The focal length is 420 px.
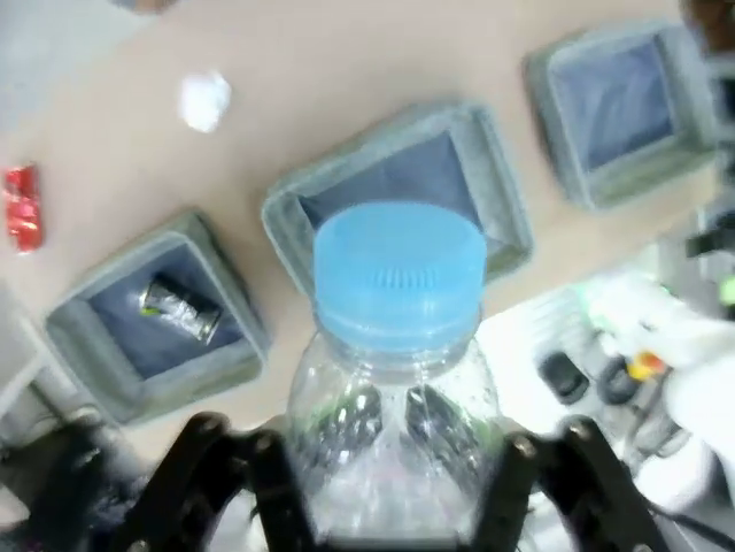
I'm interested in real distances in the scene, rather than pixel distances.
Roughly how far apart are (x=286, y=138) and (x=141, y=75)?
0.20 m

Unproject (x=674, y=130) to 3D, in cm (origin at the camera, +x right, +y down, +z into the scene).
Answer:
(50.1, -24.6, 49.7)

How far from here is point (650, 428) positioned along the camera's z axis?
0.86 m

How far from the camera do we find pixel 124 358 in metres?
0.54

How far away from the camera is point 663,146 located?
49.9 cm

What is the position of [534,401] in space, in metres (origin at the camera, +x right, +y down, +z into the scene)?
(0.391, 0.260, 0.854)

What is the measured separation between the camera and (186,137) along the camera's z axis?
0.46 m

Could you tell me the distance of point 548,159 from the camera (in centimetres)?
55.2

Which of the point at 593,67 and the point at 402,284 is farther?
the point at 593,67

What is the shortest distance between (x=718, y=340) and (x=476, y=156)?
19.28 inches

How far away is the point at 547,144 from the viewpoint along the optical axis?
544mm

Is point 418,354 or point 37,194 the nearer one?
point 418,354

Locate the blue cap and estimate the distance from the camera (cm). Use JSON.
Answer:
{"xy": [396, 270], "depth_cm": 7.9}

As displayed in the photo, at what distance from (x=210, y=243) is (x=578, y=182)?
1.559 feet

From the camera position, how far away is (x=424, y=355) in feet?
0.27

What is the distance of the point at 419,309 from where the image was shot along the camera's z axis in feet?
0.26

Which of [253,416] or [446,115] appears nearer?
[446,115]

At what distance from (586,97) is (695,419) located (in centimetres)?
49.2
